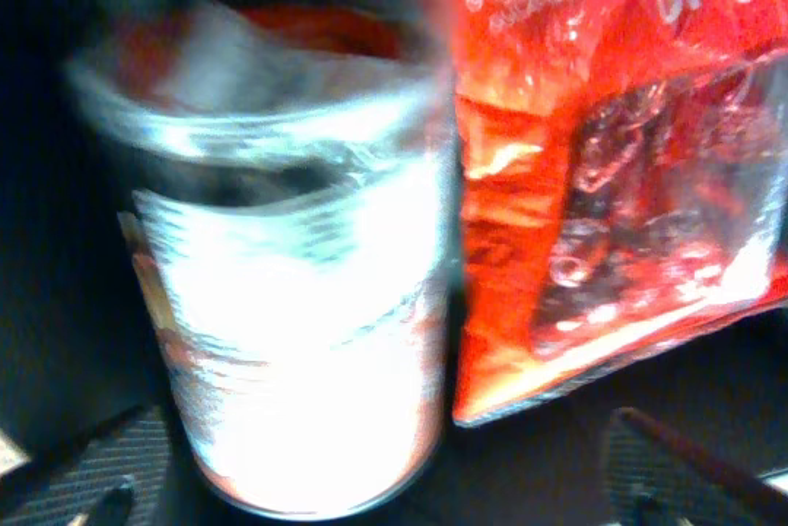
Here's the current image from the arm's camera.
(1) distance left right from fingers to the red snack bag near (x=634, y=101)? Roughly is fine. Write numbers in words.
Solution: fifty-three millimetres to the right
(2) How far is the red snack bag near (x=634, y=101) in front of your fingers, counting only the direction they point? Roughly is fine. Write numbers in words.
Solution: thirty-one millimetres
(3) How should the TCP move vertically in its camera image, up or down, to point straight at the red snack bag near (x=634, y=101)?
Solution: up
